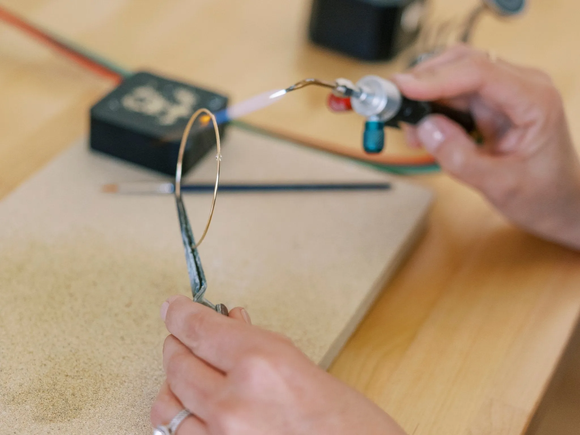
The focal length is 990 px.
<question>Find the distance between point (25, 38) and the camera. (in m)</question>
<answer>0.68 m</answer>
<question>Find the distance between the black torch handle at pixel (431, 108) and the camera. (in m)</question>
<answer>0.57 m</answer>
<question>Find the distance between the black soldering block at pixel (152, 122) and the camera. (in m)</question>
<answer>0.57 m</answer>
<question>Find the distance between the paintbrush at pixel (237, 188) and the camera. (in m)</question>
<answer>0.58 m</answer>
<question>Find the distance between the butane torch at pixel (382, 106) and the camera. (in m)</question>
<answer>0.52 m</answer>
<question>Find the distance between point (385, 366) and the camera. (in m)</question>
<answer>0.51 m</answer>
